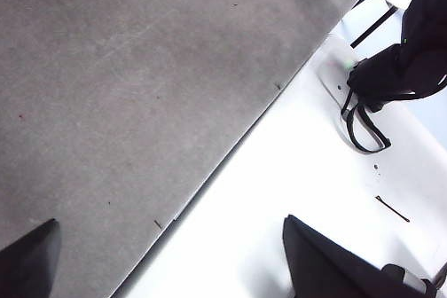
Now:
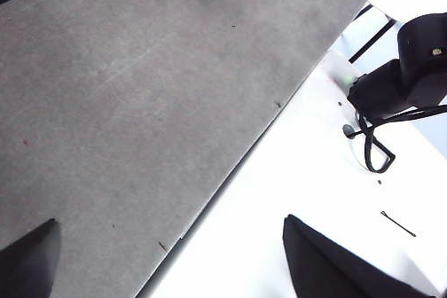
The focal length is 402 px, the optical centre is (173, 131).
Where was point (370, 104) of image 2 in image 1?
[369, 89]
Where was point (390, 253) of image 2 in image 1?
[383, 237]
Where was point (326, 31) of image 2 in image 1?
[329, 13]
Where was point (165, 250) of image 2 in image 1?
[160, 228]
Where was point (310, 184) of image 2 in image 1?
[307, 167]
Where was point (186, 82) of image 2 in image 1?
[186, 61]
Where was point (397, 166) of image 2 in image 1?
[394, 151]
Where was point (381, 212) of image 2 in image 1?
[376, 197]
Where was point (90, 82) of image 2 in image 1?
[88, 56]
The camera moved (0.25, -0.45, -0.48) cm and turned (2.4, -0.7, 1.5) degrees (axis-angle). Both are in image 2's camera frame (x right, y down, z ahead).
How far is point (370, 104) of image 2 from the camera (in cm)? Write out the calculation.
Match in image 1: (369, 89)
Lens distortion: small
Corrected for the turn = (369, 89) rotated by (-2.4, 0.7, -1.5) degrees = (373, 101)
Shift in x = 373 - 370 = 3 px, too small to triangulate
Estimated depth: about 48.5 cm
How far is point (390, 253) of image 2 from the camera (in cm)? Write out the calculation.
Match in image 1: (383, 237)
Lens distortion: small
Corrected for the turn = (383, 237) rotated by (-2.4, 0.7, -1.5) degrees = (395, 250)
Shift in x = 395 - 390 = 5 px, too small to triangulate
Estimated depth: about 45.2 cm
